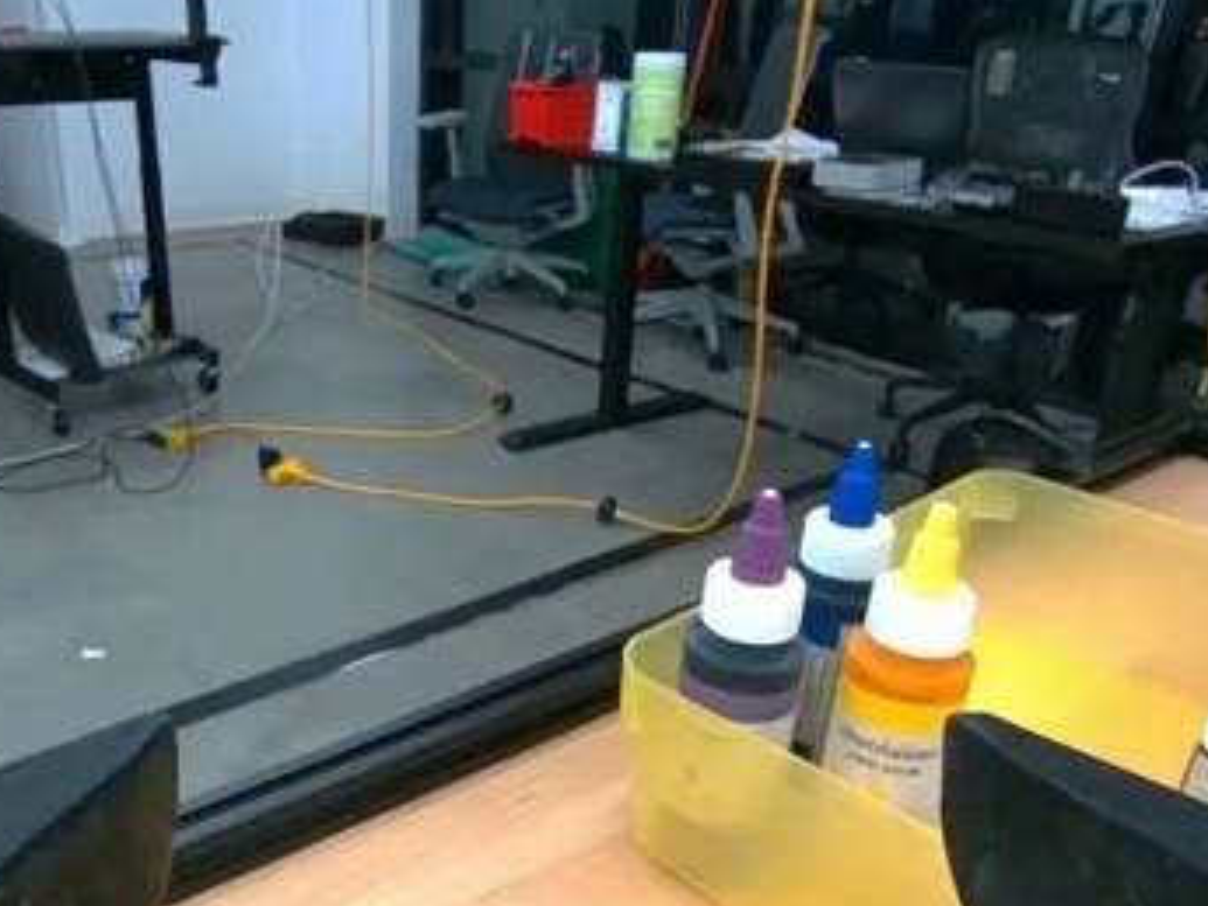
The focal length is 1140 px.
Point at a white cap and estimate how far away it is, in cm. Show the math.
Pixel: (751, 613)
Edge pixels: (705, 597), (802, 613)
Size in the image = √((802 − 705)² + (613 − 597)²) = 98 px
True size ≈ 2.6 cm
Distance = focal length × true size / size in the image = 1140 × 2.6 / 98 = 30.2 cm
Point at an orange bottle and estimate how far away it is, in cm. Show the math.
Pixel: (908, 680)
Edge pixels: (850, 641), (973, 672)
Size in the image = √((973 − 850)² + (672 − 641)²) = 127 px
True size ≈ 3.2 cm
Distance = focal length × true size / size in the image = 1140 × 3.2 / 127 = 28.7 cm
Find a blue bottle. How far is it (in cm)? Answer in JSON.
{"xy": [845, 561], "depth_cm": 34.3}
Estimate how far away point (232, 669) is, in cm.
201.3
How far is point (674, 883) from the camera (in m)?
0.346
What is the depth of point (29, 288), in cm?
292.3
